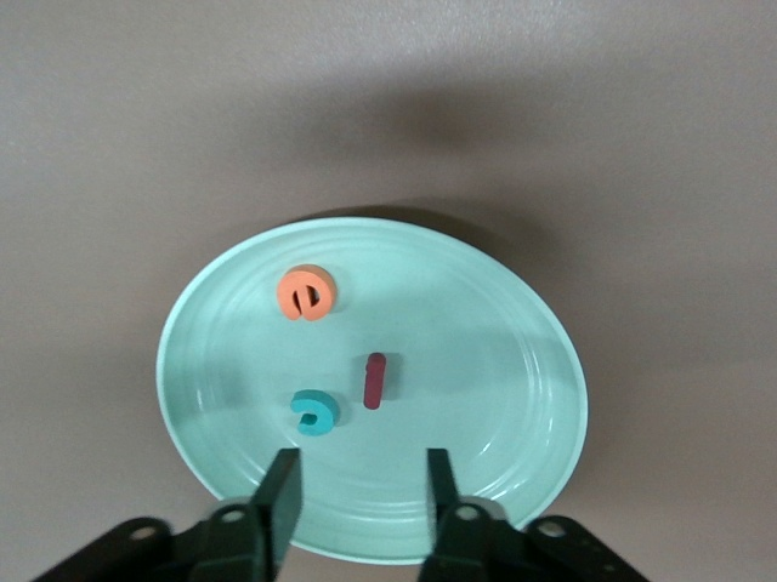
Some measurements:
Operator: Work out how far left or right the green plate near (x=522, y=364) is from the claw.
Robot: right by 6.9 cm
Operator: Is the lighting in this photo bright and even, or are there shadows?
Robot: The light is fairly soft and dim, with some blurry shadows on the surface.
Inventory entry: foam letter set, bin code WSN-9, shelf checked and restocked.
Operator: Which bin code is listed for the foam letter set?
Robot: The bin code listed is WSN-9.
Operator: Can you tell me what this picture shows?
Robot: A pale turquoise plate holding three small colorful letter-like pieces sits on a plain grayish-brown surface, with two black gripper fingers reaching in from the bottom.
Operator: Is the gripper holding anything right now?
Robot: No, the gripper's fingers are open with nothing held between them.
